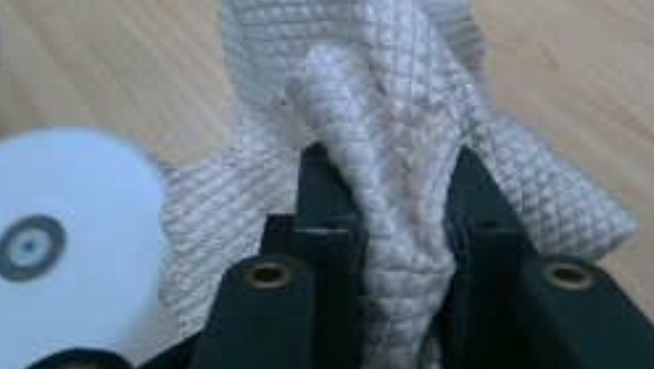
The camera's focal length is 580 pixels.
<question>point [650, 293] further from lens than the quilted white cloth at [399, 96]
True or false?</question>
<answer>true</answer>
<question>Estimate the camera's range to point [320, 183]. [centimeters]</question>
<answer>about 8.8 centimeters</answer>
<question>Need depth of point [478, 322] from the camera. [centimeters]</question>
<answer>about 7.8 centimeters</answer>
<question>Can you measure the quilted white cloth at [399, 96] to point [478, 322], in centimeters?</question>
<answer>about 3.8 centimeters</answer>
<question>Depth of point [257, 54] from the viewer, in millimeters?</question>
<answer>about 128 millimeters</answer>
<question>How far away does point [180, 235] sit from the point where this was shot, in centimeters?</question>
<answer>about 11.6 centimeters</answer>
